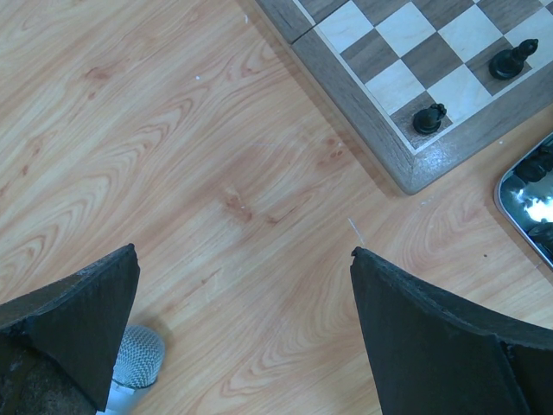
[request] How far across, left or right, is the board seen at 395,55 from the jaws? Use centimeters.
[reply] Right 10.6 cm.
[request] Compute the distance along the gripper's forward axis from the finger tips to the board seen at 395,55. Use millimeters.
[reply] ~174 mm.
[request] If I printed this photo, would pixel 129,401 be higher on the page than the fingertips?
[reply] No.
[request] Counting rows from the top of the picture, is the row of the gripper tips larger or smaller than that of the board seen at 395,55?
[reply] Larger.
